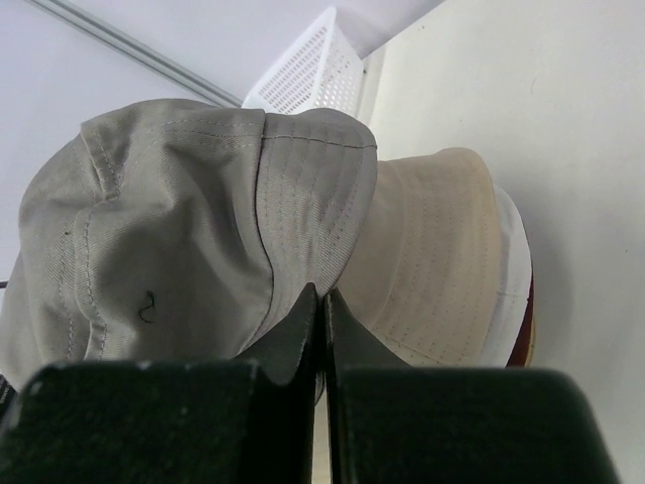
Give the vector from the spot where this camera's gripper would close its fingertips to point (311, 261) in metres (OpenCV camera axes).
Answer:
(-0.005, -0.010, 0.000)

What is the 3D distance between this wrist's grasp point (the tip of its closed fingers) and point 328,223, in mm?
25

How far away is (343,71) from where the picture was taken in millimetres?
621

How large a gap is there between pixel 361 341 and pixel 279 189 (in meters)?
0.089

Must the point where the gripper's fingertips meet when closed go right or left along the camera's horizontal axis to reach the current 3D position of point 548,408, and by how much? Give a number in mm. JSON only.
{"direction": "right", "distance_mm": 20}

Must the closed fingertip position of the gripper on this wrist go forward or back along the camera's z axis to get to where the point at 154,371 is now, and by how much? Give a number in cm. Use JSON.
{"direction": "back", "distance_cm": 11.5}

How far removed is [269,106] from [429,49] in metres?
0.433

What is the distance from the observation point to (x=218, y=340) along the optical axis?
0.174 m

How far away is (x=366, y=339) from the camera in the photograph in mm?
93

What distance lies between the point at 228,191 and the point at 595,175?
28.5 centimetres

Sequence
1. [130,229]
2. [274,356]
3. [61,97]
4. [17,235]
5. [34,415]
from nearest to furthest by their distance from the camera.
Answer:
[34,415]
[274,356]
[130,229]
[17,235]
[61,97]

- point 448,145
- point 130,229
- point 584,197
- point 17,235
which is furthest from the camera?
point 17,235

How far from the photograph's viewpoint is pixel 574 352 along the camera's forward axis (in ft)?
0.892

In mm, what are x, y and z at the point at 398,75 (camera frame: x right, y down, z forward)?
(108, -256, 592)

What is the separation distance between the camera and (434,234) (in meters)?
0.224

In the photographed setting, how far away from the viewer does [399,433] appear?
31 millimetres

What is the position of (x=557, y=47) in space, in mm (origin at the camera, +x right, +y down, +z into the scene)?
(221, -189, 374)

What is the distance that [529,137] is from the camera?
14.37 inches

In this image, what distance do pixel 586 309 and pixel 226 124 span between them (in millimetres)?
269

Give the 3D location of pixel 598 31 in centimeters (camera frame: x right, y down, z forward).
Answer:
(24.0, -18.8, 34.5)

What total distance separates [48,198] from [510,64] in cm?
43.6

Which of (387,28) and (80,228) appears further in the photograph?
(387,28)

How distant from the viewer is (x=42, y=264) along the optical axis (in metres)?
0.165

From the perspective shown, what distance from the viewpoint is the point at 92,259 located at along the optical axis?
0.154 m

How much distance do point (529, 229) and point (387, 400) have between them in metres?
0.344

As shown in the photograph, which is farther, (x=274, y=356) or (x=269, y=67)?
(x=269, y=67)

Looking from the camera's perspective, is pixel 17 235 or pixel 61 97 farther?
pixel 61 97
